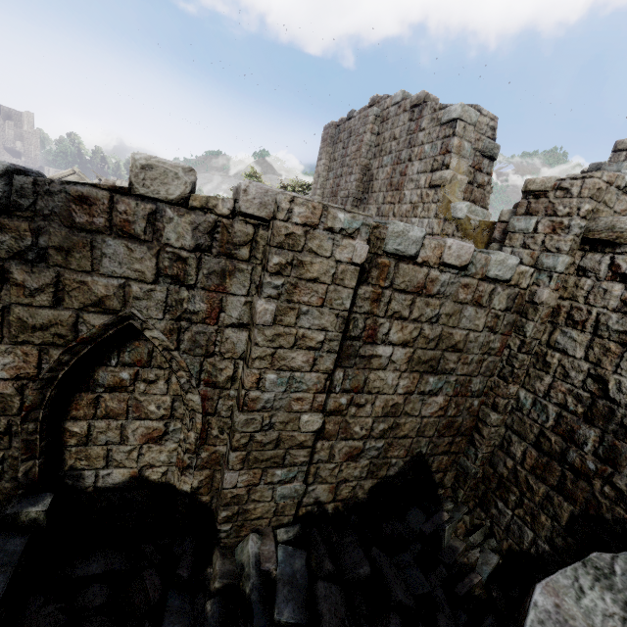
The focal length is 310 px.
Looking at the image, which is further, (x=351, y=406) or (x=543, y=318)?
(x=543, y=318)

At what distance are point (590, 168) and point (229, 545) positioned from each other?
1936 centimetres

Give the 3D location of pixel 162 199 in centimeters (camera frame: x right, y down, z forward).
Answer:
(-175, -132, 363)

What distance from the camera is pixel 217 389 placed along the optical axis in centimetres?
458

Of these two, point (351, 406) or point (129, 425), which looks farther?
point (351, 406)

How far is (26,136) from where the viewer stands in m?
78.2

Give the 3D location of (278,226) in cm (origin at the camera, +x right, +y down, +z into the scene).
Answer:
(-43, -106, 384)

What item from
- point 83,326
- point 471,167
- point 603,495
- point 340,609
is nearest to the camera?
point 83,326

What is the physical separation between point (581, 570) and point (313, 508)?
18.1ft

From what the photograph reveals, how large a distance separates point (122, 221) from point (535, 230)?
23.4 feet

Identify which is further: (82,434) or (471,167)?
(471,167)

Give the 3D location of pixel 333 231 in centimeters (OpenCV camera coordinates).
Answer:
(26, -107, 409)

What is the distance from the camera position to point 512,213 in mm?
6926

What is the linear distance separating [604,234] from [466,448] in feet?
16.2

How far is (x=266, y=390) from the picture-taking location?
175 inches

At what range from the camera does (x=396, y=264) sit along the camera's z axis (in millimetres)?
4969

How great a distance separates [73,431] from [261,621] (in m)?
3.51

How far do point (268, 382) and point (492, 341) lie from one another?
4.62m

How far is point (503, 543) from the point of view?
637cm

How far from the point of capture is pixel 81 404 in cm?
427

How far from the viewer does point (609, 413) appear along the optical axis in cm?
509

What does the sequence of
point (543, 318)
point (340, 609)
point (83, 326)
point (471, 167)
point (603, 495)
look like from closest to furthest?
point (83, 326), point (340, 609), point (603, 495), point (543, 318), point (471, 167)

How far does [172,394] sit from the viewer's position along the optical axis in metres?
4.66
